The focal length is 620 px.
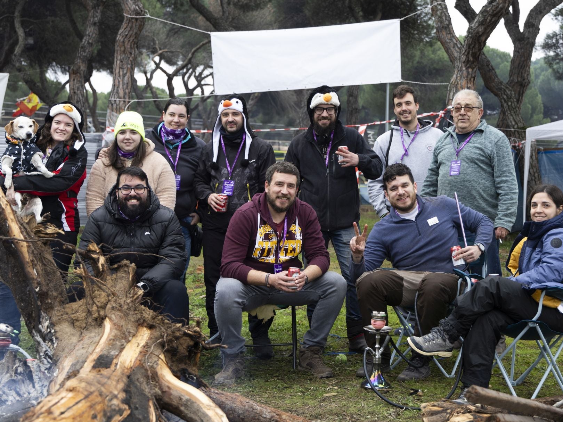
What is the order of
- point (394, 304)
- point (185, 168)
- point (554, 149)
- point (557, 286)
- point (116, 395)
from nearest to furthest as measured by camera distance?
point (116, 395) → point (557, 286) → point (394, 304) → point (185, 168) → point (554, 149)

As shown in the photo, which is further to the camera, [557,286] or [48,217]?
[48,217]

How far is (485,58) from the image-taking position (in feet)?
40.1

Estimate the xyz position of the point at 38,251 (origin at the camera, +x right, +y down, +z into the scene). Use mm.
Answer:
(-1318, 219, 3359)

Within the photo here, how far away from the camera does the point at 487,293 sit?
341cm

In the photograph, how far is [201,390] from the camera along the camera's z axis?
2.86m

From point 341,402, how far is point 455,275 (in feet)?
3.55

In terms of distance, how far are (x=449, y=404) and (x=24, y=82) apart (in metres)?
18.9

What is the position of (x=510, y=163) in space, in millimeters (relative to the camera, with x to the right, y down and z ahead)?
(1660, -343, 4478)

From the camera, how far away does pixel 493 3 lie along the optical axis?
8.57 metres

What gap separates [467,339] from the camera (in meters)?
3.47

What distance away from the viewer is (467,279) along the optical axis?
376cm

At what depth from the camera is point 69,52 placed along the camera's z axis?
1933cm

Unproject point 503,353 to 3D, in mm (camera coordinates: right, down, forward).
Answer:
(1356, 870, 3777)

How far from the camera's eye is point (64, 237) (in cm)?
428

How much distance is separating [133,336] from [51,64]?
19388mm

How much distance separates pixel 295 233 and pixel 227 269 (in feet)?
1.74

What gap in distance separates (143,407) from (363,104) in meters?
35.3

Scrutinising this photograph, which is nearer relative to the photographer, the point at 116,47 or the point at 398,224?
the point at 398,224

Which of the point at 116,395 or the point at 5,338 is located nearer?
the point at 116,395

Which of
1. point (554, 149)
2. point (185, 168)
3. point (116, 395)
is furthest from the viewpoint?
point (554, 149)

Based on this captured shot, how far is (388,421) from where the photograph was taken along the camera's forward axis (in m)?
3.32

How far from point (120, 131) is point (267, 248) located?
1373mm
